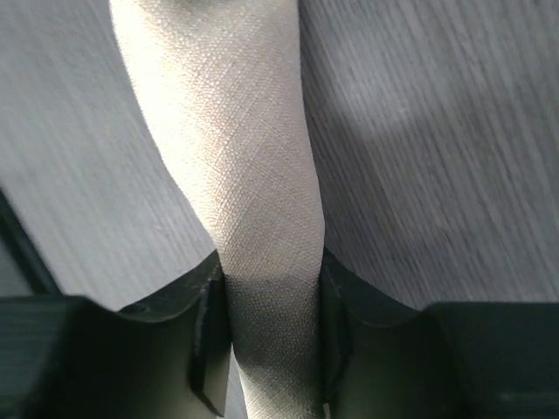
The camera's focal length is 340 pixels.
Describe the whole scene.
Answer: A pale, cream-coloured piece of fabric hangs or stretches down the middle of the view, narrowing where it passes between two black gripper fingers. Behind it is a grey surface with a faint streaky grain, and a dark strip shows at the left edge.
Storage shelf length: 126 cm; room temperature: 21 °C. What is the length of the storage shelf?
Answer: The storage shelf is 126 cm long.
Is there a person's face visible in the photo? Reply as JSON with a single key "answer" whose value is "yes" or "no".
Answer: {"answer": "no"}
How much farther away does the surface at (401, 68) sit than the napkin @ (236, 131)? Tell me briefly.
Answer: The surface at (401, 68) is farther from the camera than the napkin @ (236, 131) by 2.0 centimeters.
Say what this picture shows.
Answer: A cream-coloured woven cloth is between the black fingers of a gripper, in front of a grey, grained surface.
